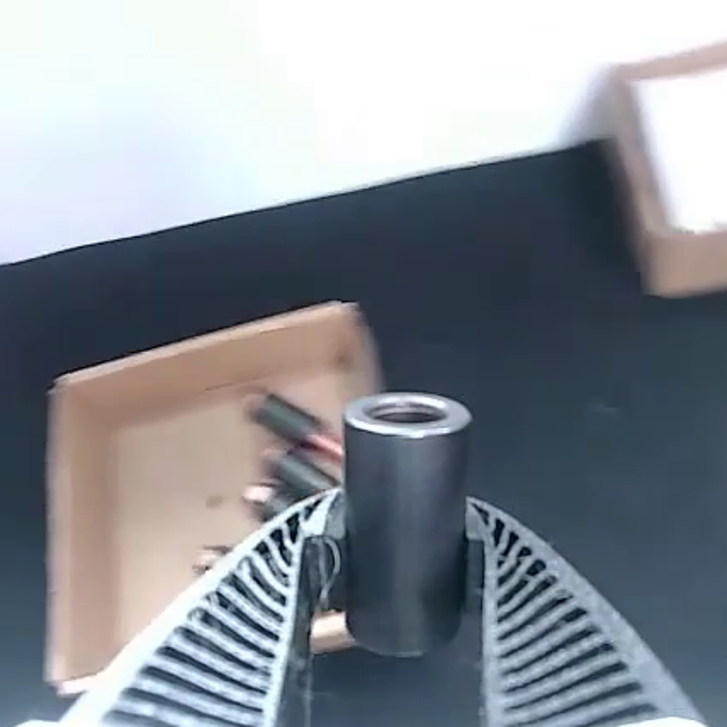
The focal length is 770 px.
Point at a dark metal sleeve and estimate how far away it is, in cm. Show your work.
Pixel: (405, 452)
Opposite edges: (345, 519), (465, 529)
Size in pixels = √((465 - 345)² + (529 - 519)²) = 120 px
Physical size ≈ 1.9 cm
Distance from the camera = focal length × physical size / size in pixels = 770 × 1.9 / 120 = 12.2 cm
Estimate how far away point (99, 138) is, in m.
0.42
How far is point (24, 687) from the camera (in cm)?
38.1
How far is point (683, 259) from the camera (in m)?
0.38
